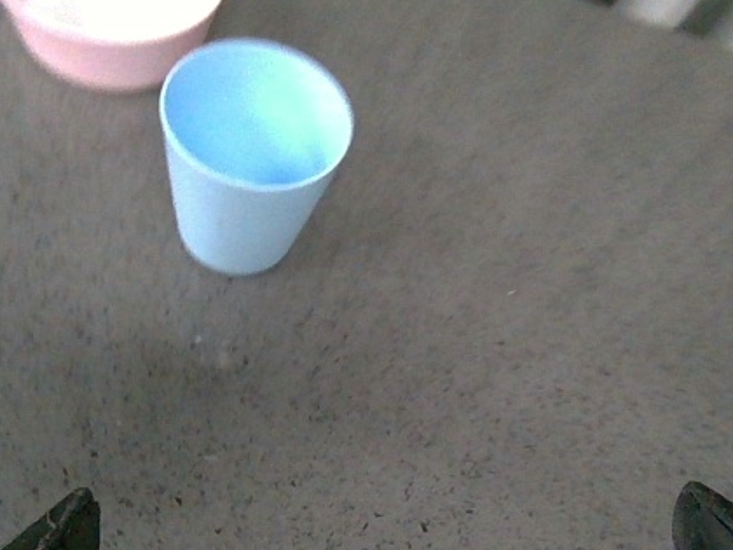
Relative to the pink bowl located at [107, 0], the gripper is on the right.
Left/right direction to push the cup to the pink bowl located at [107, 0]: left.
Sliding the cup over to the pink bowl located at [107, 0] would move it in the image in this vertical direction: up.
